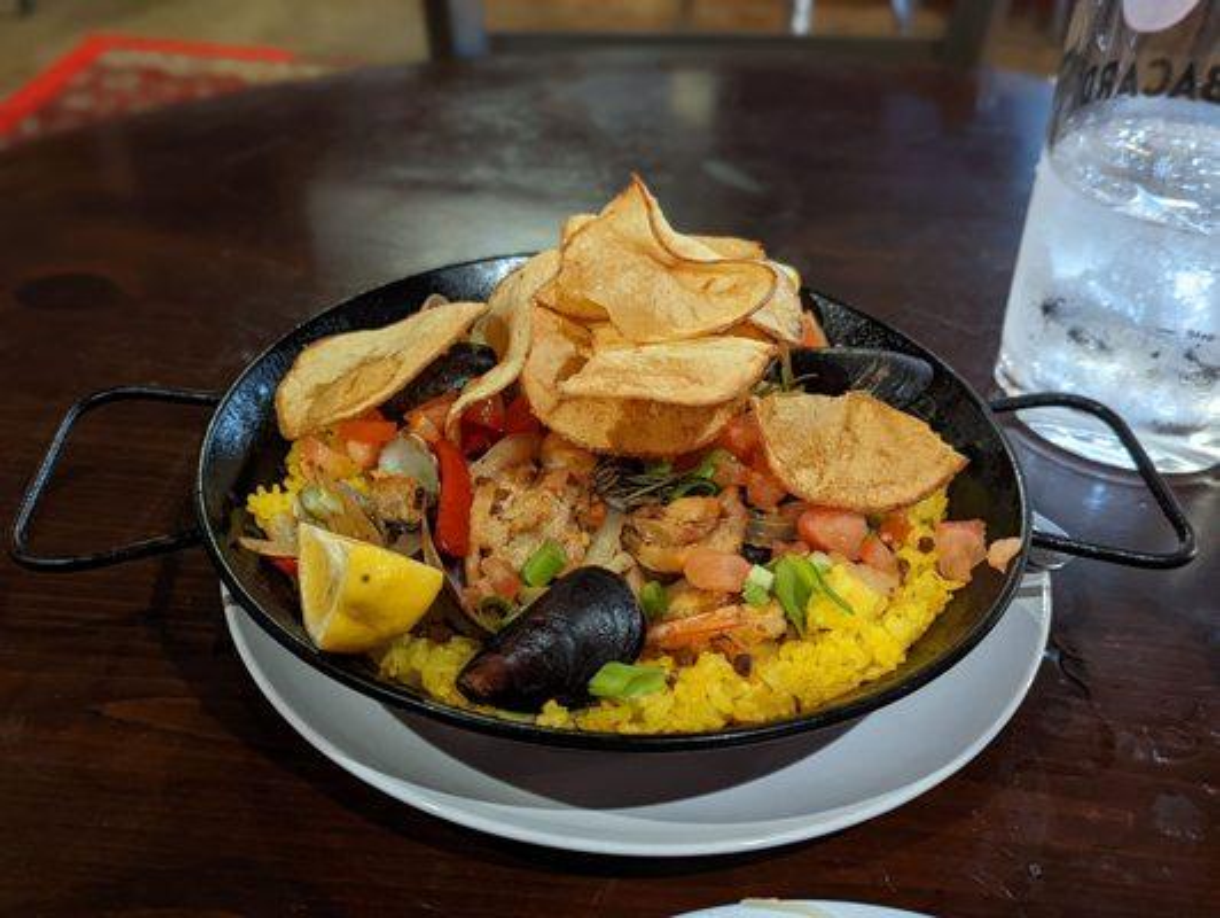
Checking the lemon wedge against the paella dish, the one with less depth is the lemon wedge.
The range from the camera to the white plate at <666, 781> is 47.8 cm.
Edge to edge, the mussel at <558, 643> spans 2.8 cm.
